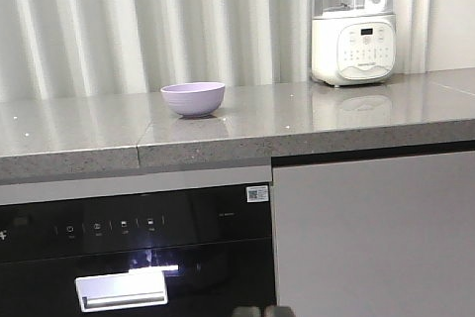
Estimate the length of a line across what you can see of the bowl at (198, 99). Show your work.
True span: about 11.4 cm
Endpoints: (166, 102), (222, 97)
Apparent span = sqrt((222 - 166)^2 + (102 - 97)^2) = 56 px
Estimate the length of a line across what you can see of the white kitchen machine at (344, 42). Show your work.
True span: about 21.4 cm
Endpoints: (312, 42), (395, 42)
Apparent span = 395 - 312 = 83 px
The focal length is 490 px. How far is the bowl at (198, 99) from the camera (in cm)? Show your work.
Depth = focal length * true span / apparent span = 490 * 11.4 / 56 = 99.8 cm
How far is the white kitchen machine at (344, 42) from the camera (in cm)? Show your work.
Depth = focal length * true span / apparent span = 490 * 21.4 / 83 = 126.3 cm
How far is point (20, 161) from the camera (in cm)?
82.0
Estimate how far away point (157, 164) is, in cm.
84.3
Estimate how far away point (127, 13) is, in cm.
133.9
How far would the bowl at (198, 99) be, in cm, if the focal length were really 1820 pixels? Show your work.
Depth = focal length * true span / apparent span = 1820 * 11.4 / 56 = 370.5 cm
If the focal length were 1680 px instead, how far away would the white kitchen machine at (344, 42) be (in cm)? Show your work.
Depth = focal length * true span / apparent span = 1680 * 21.4 / 83 = 433.2 cm
